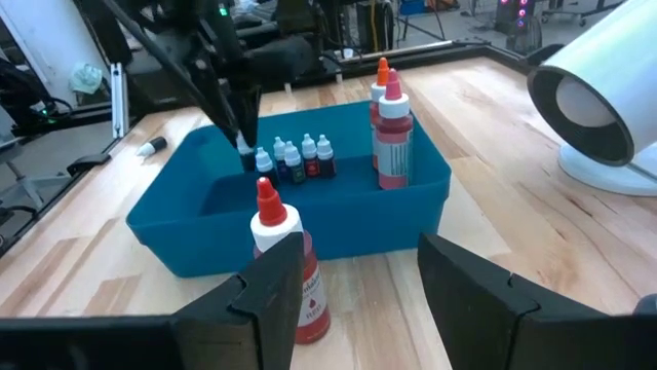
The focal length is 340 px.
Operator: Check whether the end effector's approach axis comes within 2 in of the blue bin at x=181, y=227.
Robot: no
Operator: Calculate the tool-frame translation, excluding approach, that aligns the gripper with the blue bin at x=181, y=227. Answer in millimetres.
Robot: left by 118 mm; down by 57 mm
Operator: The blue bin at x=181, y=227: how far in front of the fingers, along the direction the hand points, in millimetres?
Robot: about 119 mm
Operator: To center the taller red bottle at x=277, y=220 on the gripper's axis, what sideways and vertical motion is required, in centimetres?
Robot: left by 3.8 cm; down by 2.3 cm
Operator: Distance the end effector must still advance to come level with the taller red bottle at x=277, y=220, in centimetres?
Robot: about 6.3 cm
